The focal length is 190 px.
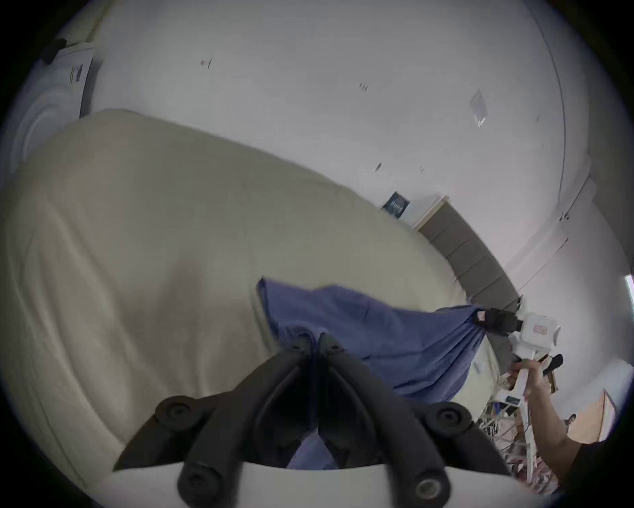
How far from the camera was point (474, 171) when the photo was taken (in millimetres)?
1040

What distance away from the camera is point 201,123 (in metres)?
0.588

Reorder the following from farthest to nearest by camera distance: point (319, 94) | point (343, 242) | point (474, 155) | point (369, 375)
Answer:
point (474, 155), point (319, 94), point (343, 242), point (369, 375)

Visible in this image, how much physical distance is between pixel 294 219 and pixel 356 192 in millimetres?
681

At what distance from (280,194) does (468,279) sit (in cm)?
108.3

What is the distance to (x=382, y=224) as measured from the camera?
85.6 centimetres

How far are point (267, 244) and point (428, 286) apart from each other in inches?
25.51

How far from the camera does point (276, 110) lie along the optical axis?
642mm

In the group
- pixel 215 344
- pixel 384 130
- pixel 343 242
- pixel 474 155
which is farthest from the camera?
pixel 474 155

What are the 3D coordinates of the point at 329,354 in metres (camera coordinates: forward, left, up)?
(0.085, -0.006, -0.049)

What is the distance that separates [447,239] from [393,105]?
2.836ft

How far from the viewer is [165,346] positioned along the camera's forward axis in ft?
0.509

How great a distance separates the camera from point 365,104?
678mm

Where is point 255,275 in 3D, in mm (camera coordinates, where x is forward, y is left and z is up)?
(299, 99, -34)

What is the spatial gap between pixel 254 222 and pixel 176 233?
0.528 ft

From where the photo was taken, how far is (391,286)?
51.8cm

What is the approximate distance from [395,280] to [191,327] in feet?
1.763

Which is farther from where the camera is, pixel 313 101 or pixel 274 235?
pixel 313 101

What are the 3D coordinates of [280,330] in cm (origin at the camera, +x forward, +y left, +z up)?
(24.3, 5.0, -10.3)

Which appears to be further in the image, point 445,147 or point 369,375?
point 445,147

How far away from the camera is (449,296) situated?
72.8 centimetres

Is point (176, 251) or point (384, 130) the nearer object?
point (176, 251)

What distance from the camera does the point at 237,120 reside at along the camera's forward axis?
2.068ft
